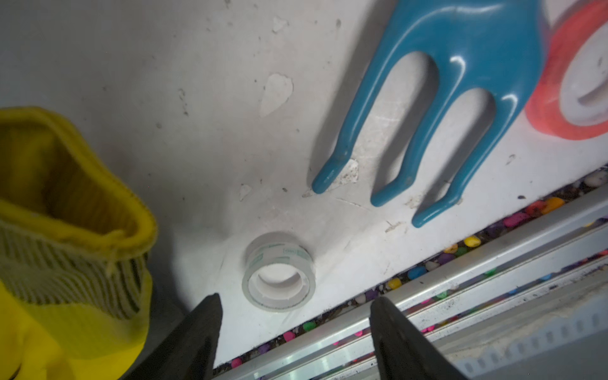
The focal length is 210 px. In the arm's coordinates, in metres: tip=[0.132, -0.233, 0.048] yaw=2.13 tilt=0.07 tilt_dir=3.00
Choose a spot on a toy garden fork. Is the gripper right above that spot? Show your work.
Toy garden fork: pixel (484, 40)
Where the gripper would land: (297, 267)
Gap right in the picture ~ 0.066 m
Gap up in the picture ~ 0.098 m
Picture right, in the arm's axes = (cos(yaw), sin(yaw)) = (cos(2.13), sin(2.13)) = (-0.531, 0.848)
Picture up, in the arm's axes = (-sin(yaw), cos(yaw)) = (-0.848, -0.531)
Move = gap right * picture right + gap up * picture up = 0.066 * (-0.531, 0.848) + 0.098 * (-0.848, -0.531) = (-0.118, 0.004) m
Goal = tip + move = (0.132, -0.233) + (-0.118, 0.004) = (0.014, -0.229) m
Distance to move = sqrt((-0.118)**2 + 0.004**2) = 0.118 m
Lined up (within 0.02 m)? 0.118 >= 0.02, so no
